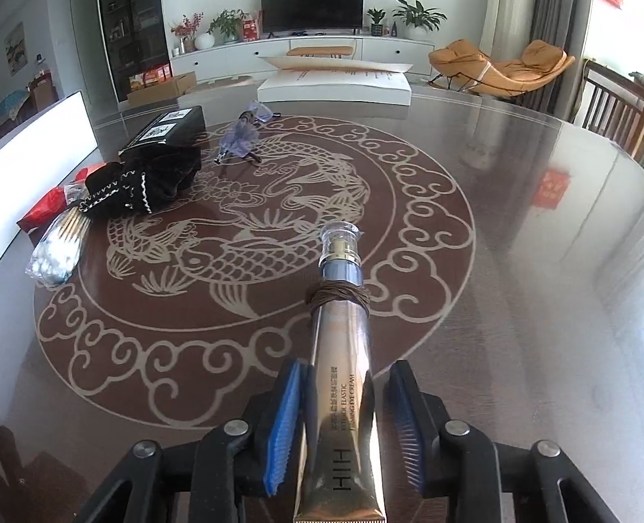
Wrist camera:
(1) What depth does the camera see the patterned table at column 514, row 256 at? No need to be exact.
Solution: Its depth is about 17 centimeters.
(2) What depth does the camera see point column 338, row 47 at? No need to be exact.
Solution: Its depth is about 207 centimeters.
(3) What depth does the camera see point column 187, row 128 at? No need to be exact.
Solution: Its depth is about 28 centimeters.
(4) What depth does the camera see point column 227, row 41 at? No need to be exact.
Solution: Its depth is about 232 centimeters.
